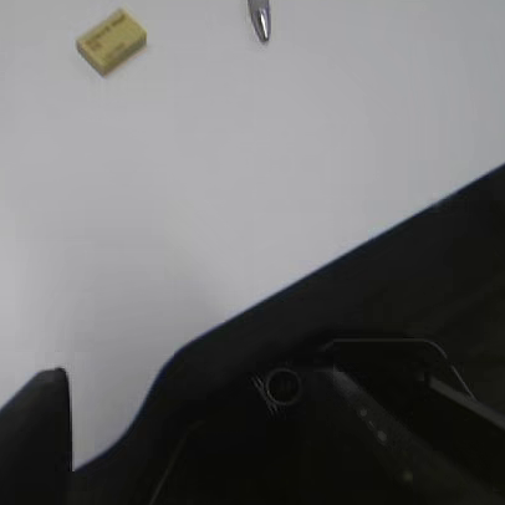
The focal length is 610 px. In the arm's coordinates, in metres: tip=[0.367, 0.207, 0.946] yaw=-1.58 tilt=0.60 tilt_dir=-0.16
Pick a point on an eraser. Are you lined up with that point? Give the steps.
Eraser: at (113, 39)
Spot straight below the gripper: (141, 399)
Offset right in the picture ≈ -0.019 m
Offset up in the picture ≈ 0.186 m
Picture right, in the arm's axes = (cos(yaw), sin(yaw)) = (cos(-1.58), sin(-1.58)) = (-0.009, -1.000)
Picture up, in the arm's axes = (-sin(yaw), cos(yaw)) = (1.000, -0.009)
Move = offset right × picture right + offset up × picture up = -0.019 × (-0.009, -1.000) + 0.186 × (1.000, -0.009) = (0.186, 0.017) m
Goal = tip + move = (0.367, 0.207) + (0.186, 0.017) = (0.553, 0.224) m
Distance to move = √(0.186² + 0.017²) = 0.187 m
Lined up (within 0.02 m)? 0.187 ≥ 0.02, so no
